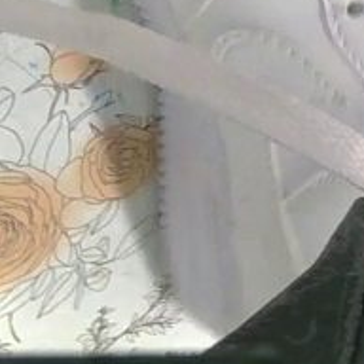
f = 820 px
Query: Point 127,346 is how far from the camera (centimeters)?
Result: 31.7
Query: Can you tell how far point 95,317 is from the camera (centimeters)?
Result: 30.4
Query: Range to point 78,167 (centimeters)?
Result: 27.6
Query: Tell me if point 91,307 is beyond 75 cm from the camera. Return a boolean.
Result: false
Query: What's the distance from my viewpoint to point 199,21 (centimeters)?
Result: 20.6
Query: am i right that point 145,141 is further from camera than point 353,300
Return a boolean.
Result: true
